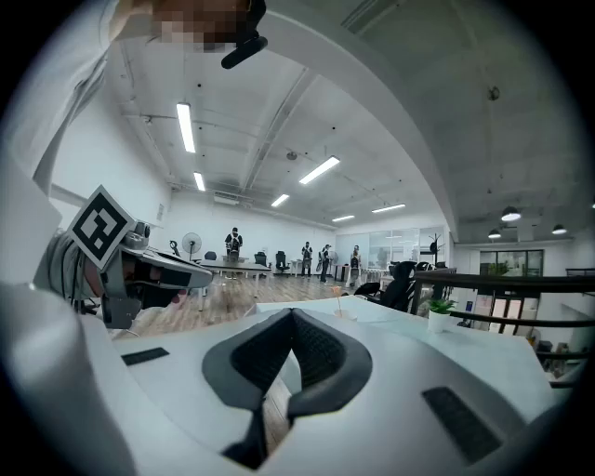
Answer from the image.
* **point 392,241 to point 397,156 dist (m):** 3.18
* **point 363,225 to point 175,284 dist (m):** 6.28
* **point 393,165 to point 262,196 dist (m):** 4.74
